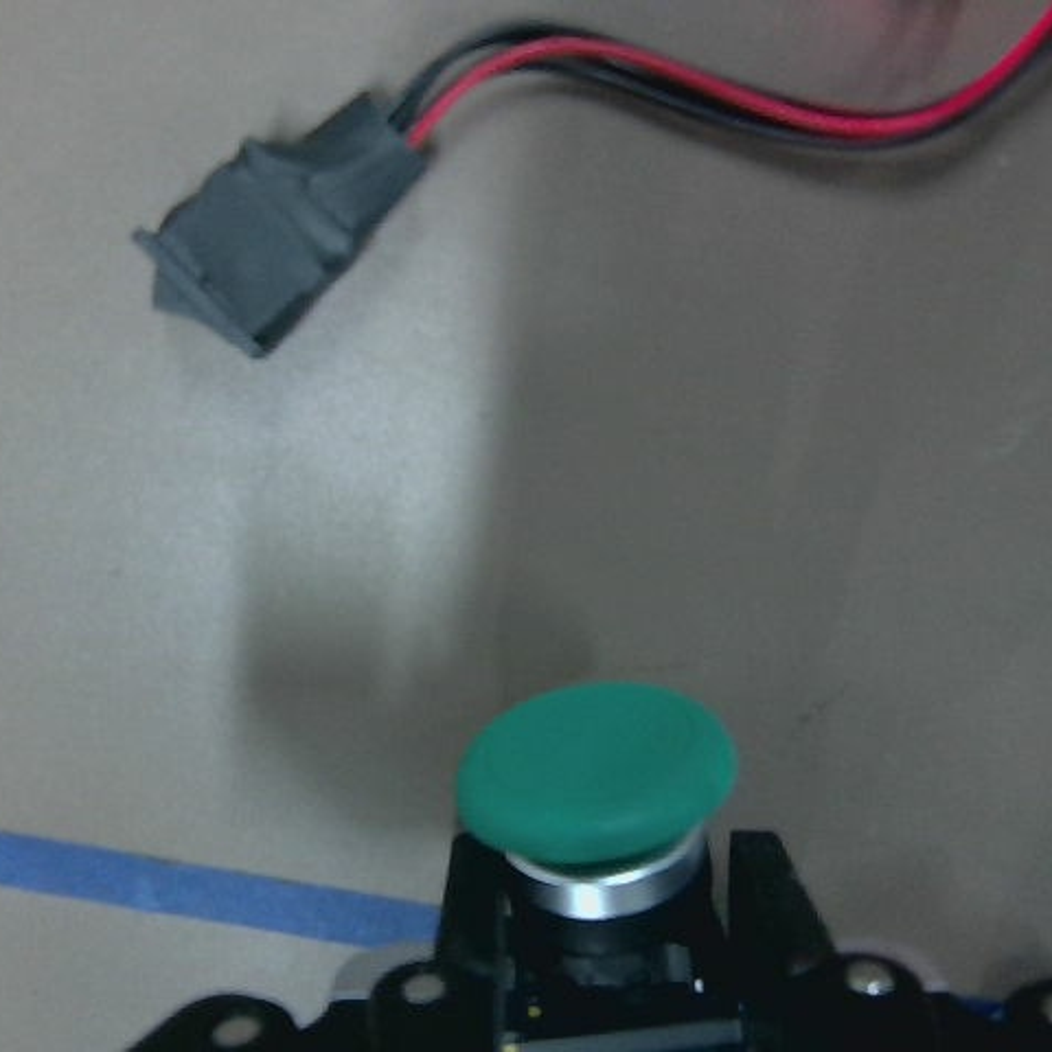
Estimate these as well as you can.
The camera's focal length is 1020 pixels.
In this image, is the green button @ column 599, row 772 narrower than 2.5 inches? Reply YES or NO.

YES

